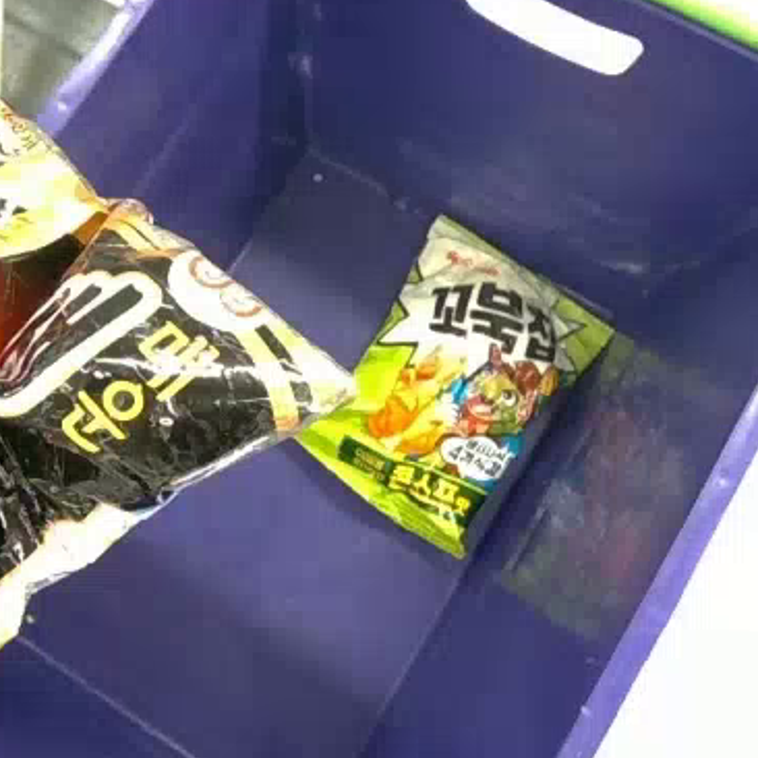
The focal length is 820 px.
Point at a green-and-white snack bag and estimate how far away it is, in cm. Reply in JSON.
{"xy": [471, 382], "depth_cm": 34.7}
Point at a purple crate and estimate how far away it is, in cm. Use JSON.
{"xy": [409, 73], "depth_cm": 31.5}
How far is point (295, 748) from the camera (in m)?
0.35
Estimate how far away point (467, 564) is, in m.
0.36
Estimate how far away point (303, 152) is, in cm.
39.5
